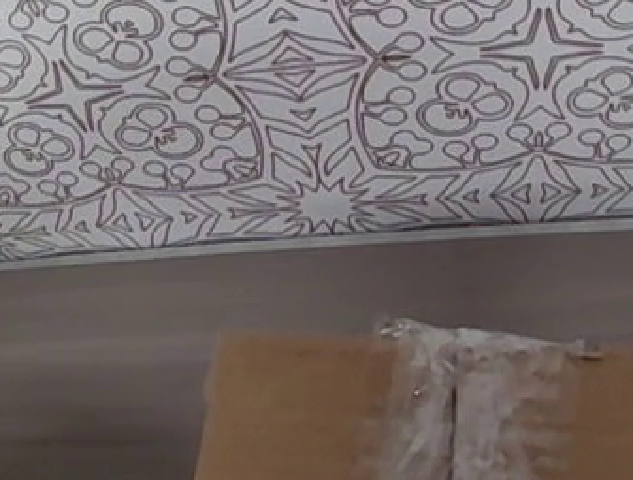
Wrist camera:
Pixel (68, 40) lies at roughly 38.0 centimetres from the camera.
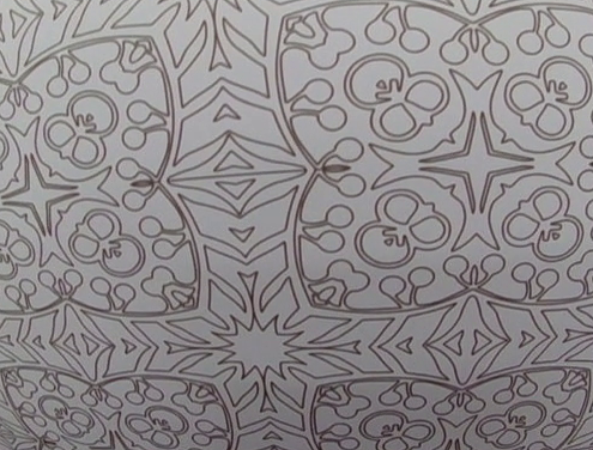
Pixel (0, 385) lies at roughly 33.3 centimetres from the camera.
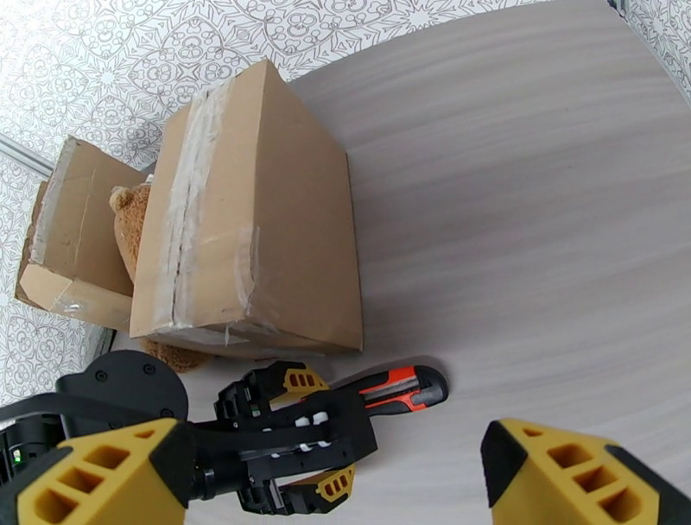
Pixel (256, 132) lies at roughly 24.5 centimetres from the camera.
